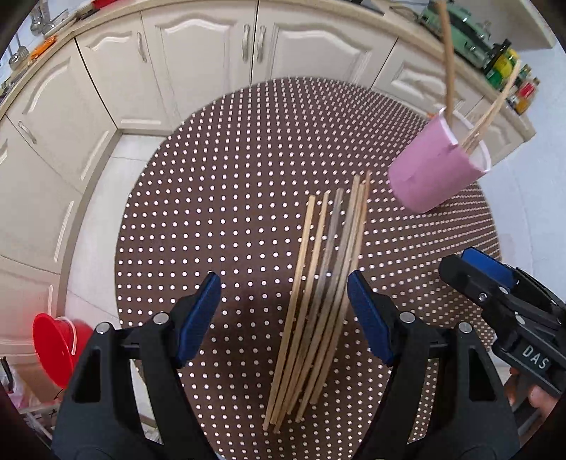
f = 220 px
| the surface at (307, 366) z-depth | 6.2in |
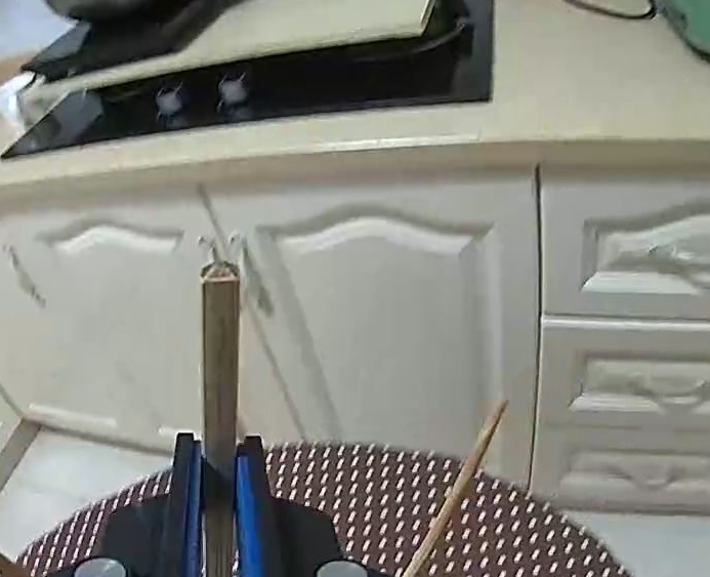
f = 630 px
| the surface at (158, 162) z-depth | 29.1in |
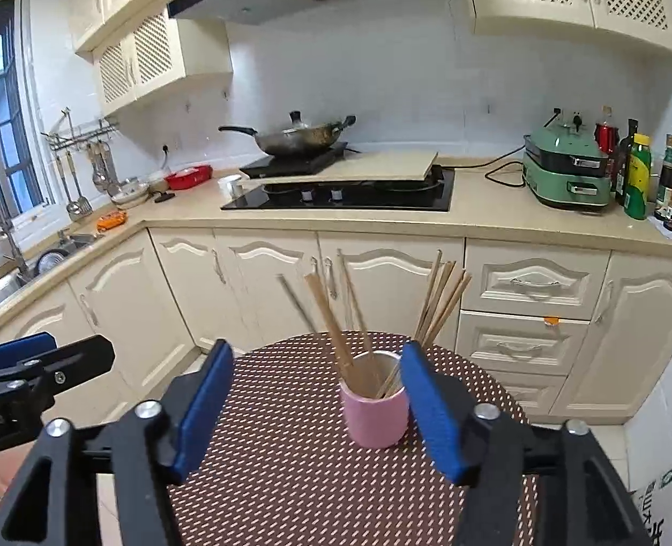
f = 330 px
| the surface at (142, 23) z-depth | 38.3in |
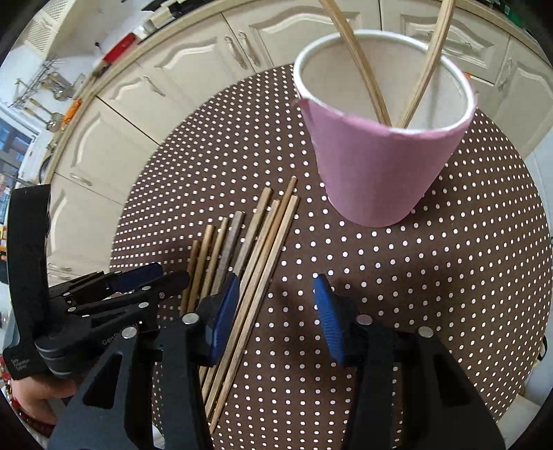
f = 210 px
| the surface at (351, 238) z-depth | 5.9in |
